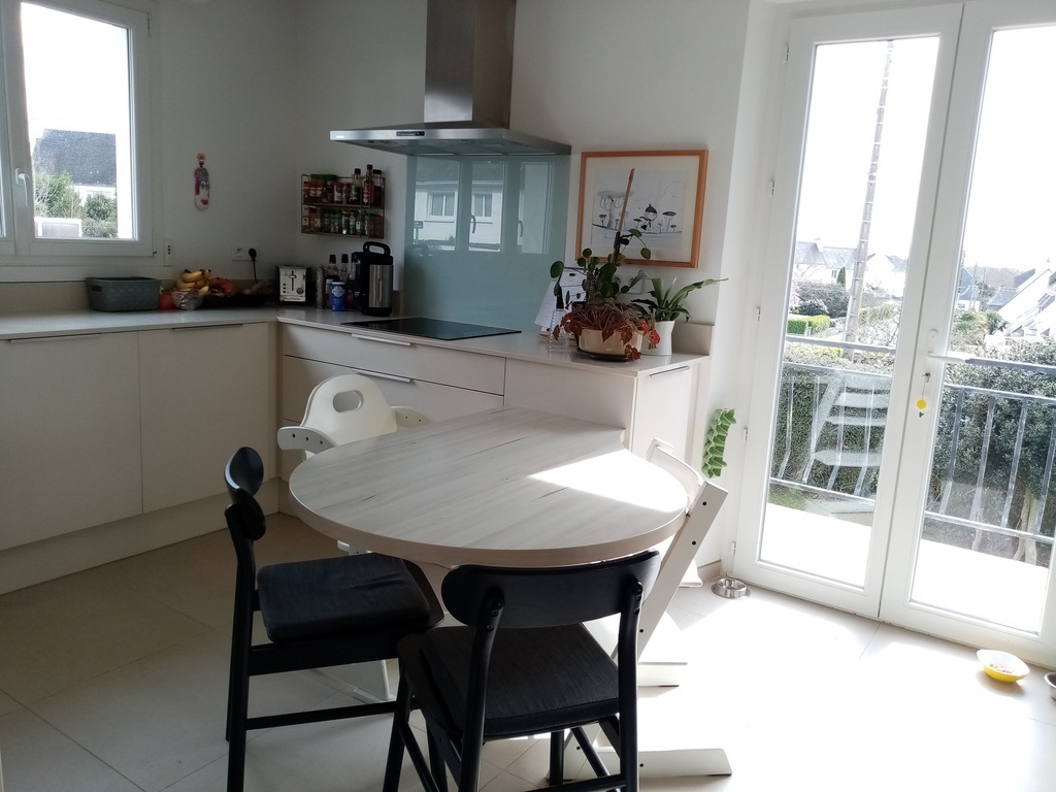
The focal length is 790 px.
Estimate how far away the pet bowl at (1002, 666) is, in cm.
262.5
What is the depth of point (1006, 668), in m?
2.603
